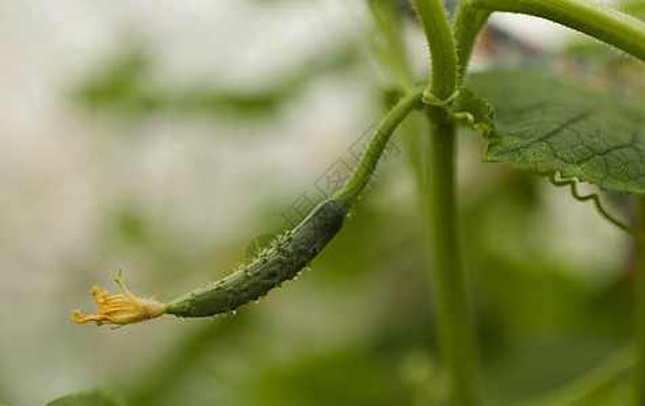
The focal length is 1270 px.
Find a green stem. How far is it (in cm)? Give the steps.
Position in the image: (377, 148)
Edge pixels: (342, 202), (418, 87)
Span in the image = sqrt((418 - 342)**2 + (202 - 87)**2) = 138 px
Real span ~ 3.9 cm
Distance = focal length * real span / span in the image = 1270 * 3.9 / 138 = 35.9 cm
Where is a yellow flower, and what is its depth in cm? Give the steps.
Position in the image: (119, 309)
Edge pixels: (72, 313), (164, 306)
Span in the image = sqrt((164 - 72)**2 + (313 - 306)**2) = 92 px
Real span ~ 2.5 cm
Distance = focal length * real span / span in the image = 1270 * 2.5 / 92 = 34.5 cm
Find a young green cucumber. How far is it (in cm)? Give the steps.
Position in the image: (266, 265)
Edge pixels: (178, 316), (346, 213)
Span in the image = sqrt((346 - 178)**2 + (316 - 213)**2) = 197 px
Real span ~ 5.3 cm
Distance = focal length * real span / span in the image = 1270 * 5.3 / 197 = 34.2 cm
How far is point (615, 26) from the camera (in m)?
0.351
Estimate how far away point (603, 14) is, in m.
0.350
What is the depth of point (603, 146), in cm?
38.4
